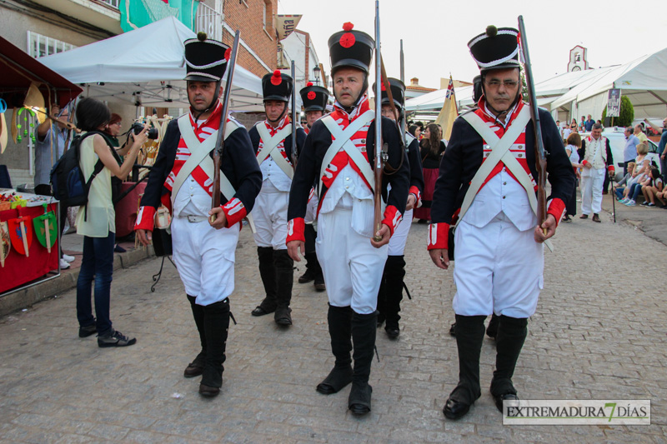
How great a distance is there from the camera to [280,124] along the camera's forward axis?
16.6ft

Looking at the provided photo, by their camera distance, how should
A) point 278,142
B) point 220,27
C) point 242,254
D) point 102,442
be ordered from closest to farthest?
point 102,442 → point 278,142 → point 242,254 → point 220,27

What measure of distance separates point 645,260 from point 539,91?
17410mm

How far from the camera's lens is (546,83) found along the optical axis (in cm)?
2498

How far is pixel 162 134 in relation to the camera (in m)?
9.48

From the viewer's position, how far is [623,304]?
5160mm

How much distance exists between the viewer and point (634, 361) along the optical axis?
372 cm

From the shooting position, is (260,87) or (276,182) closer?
(276,182)

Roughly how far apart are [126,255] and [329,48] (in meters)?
5.05

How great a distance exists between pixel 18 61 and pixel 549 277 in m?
6.58

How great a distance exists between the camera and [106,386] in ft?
11.1

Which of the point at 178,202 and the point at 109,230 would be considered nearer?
the point at 178,202

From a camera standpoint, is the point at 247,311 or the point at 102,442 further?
the point at 247,311

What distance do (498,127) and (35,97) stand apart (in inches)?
210

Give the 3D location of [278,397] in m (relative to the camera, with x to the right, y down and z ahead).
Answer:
(-0.35, 1.12, 3.22)

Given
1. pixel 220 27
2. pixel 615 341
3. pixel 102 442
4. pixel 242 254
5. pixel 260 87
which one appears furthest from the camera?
pixel 220 27

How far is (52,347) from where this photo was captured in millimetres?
4074

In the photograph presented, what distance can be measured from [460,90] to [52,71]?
775 inches

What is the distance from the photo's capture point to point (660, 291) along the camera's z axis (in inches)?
223

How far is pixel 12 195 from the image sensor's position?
5211 millimetres

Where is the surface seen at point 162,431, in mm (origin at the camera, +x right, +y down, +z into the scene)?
(-959, 1171, 2838)

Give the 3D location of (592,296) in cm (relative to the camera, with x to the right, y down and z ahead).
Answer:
(277, 80, 543)

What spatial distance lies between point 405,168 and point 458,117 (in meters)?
0.45
